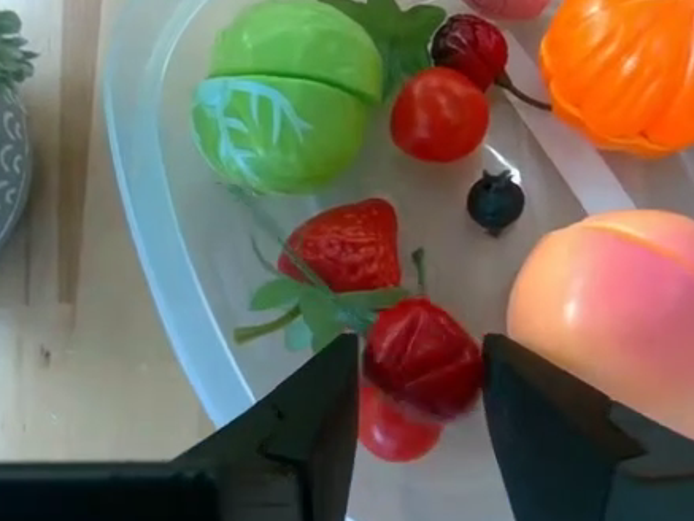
How far into the scene is the spot at (153, 30), counting from the camera?
=> 0.185 m
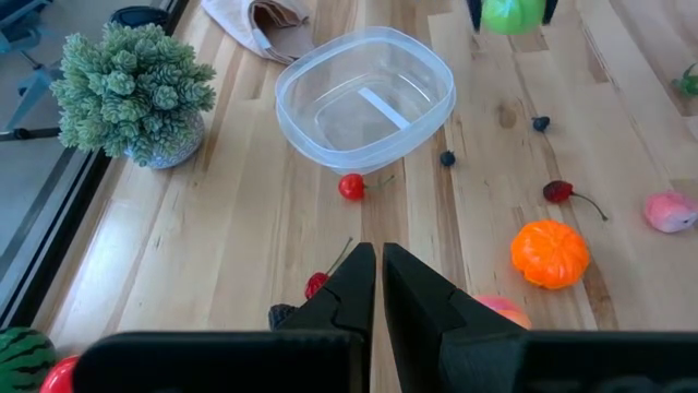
How far into the scene is the spot at (510, 255), counting from the camera?
=> 0.294 m
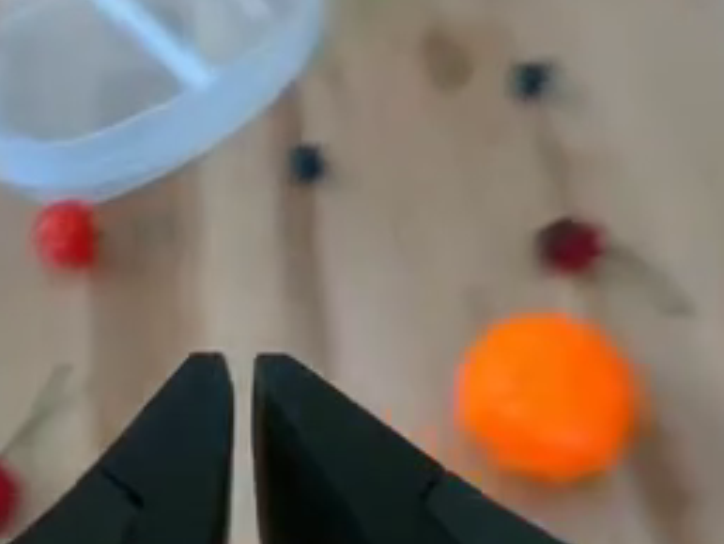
How far into the scene is the spot at (587, 356), counting from the camera?
=> 0.300 m
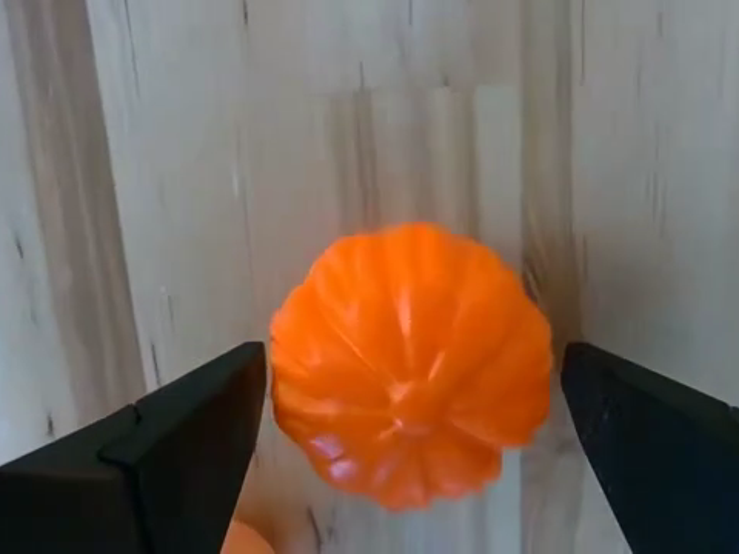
How far into the scene is the spot at (453, 271), counting from the camera?
=> 0.083 m
